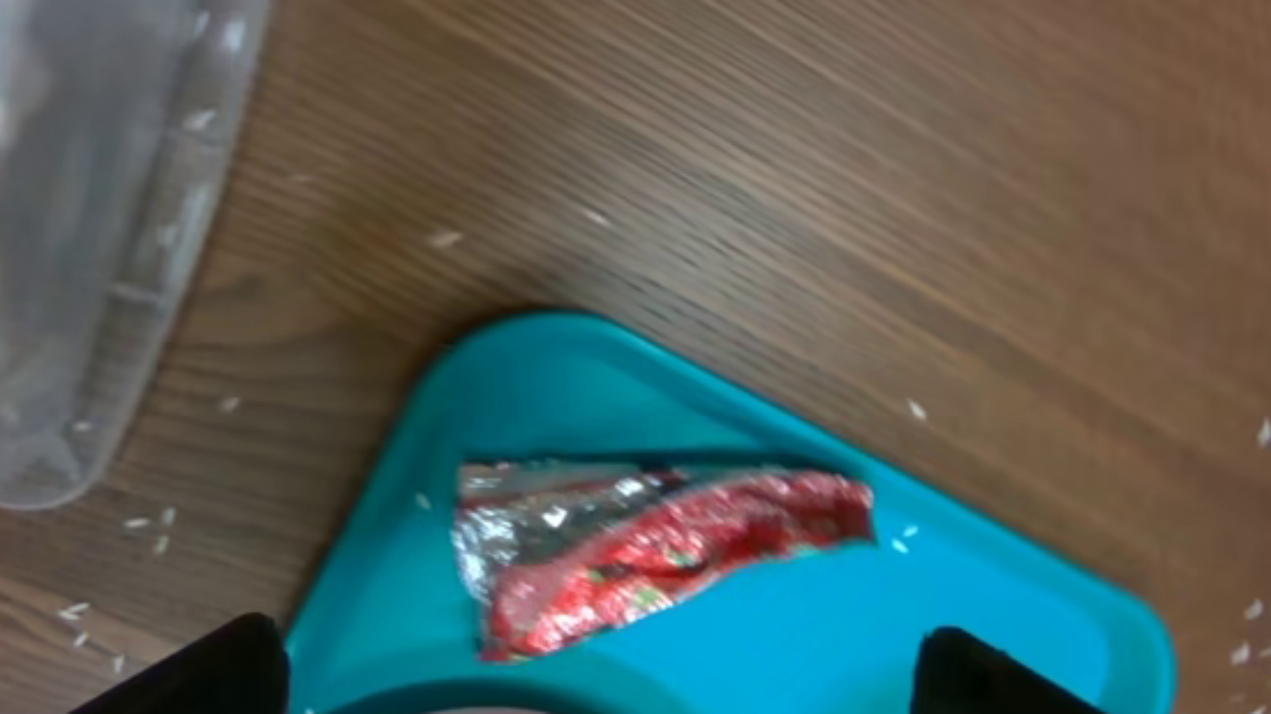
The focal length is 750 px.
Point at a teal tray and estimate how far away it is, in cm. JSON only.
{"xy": [747, 687], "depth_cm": 27.2}
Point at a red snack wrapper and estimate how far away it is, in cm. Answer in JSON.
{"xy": [592, 541], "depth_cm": 22.2}
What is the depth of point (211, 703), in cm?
7.7
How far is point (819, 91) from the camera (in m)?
0.232
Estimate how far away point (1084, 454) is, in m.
0.272
